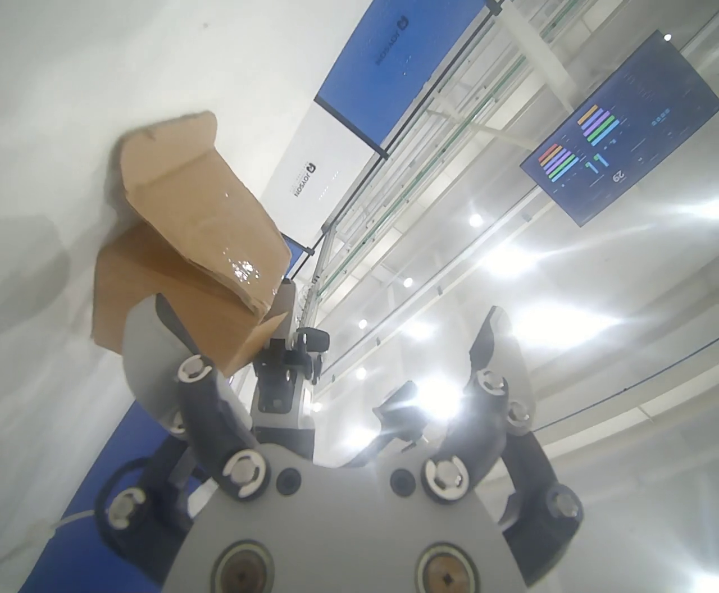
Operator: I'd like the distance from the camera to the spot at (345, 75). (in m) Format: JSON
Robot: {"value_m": 2.460}
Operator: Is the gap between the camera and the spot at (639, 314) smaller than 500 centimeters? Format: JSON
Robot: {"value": true}
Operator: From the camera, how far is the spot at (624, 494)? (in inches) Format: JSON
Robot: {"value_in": 124.1}
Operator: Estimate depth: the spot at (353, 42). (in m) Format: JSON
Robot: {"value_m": 2.310}
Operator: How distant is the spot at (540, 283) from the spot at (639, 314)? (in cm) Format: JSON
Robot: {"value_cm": 121.3}
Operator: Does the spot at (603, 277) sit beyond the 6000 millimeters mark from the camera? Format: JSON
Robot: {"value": false}
